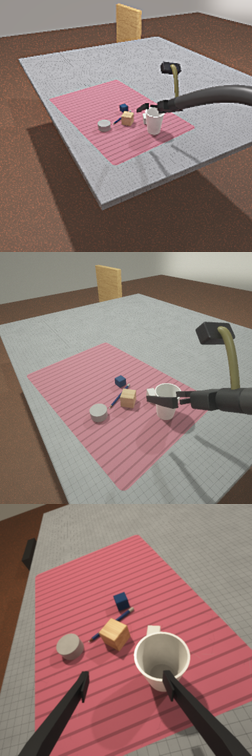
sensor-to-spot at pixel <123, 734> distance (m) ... 0.27
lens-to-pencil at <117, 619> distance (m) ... 0.41
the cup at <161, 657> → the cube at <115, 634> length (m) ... 0.10
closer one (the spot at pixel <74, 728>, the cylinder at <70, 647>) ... spot at pixel <74, 728>
